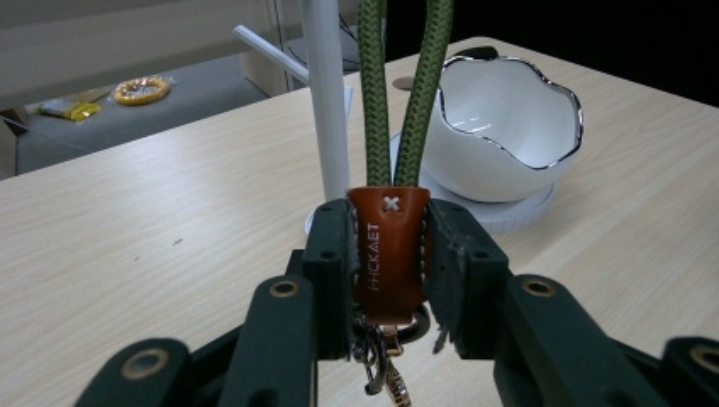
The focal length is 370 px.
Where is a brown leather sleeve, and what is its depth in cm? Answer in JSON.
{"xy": [390, 207], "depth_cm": 8.9}
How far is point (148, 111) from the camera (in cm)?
169.4
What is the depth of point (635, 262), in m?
0.29
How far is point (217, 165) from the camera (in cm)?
39.1
